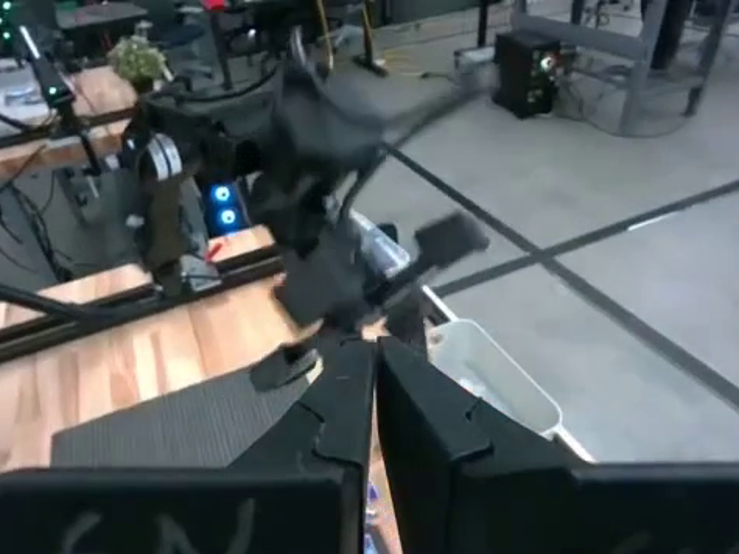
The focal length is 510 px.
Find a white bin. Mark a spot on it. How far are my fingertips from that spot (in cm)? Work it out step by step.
Where the fingertips would meet: at (381, 361), depth ≈ 10.9 cm
White bin: at (469, 357), depth ≈ 70.6 cm
Forward = object depth - fingertip depth = 70.6 - 10.9 = 59.7 cm
Right of the fingertips ≈ 18.0 cm
Down from the fingertips ≈ 9.6 cm
Straight-line distance = sqrt(forward^2 + right^2 + down^2) = sqrt(59.7^2 + 18.0^2 + 9.6^2) = 63.1 cm
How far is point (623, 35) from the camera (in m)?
3.04
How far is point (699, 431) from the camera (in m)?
1.53
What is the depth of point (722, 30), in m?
3.17
